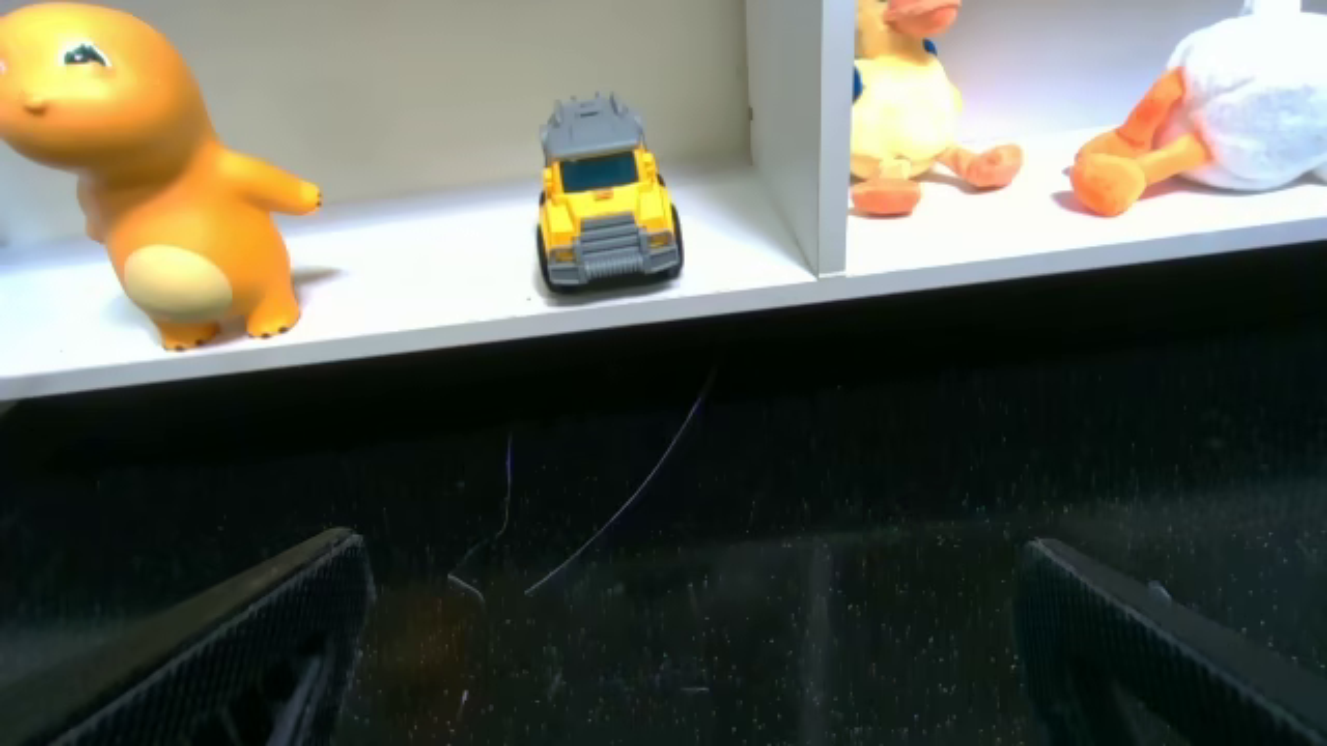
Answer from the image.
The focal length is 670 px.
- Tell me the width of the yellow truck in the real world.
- about 54 millimeters
